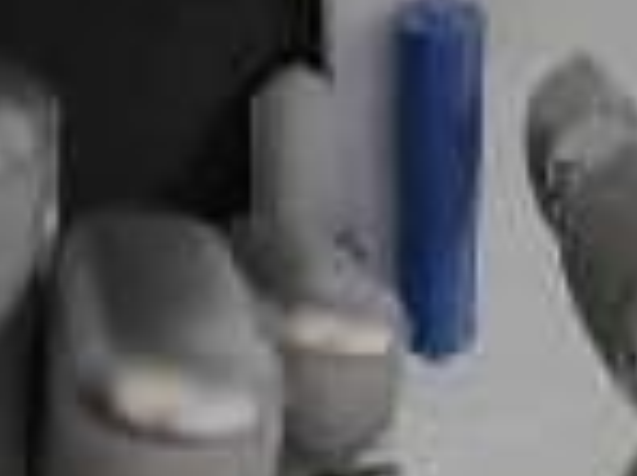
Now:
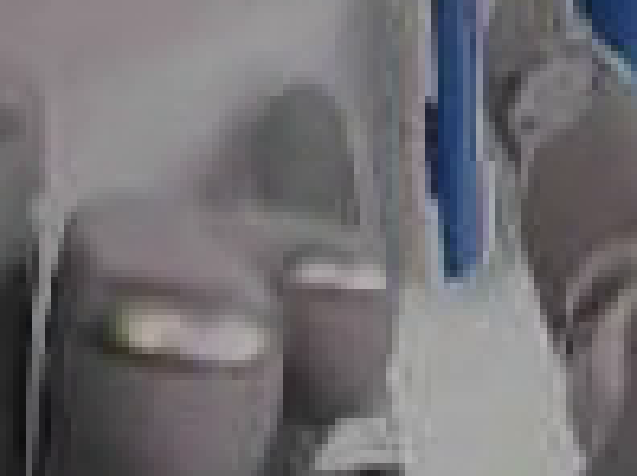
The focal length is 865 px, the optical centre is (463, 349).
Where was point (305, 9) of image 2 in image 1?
out of view
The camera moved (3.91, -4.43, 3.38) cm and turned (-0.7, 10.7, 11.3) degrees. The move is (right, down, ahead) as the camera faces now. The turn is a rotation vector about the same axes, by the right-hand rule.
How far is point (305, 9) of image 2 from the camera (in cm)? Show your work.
Same point in image 1: out of view, so can't triangulate
Estimated depth ~ 14.2 cm
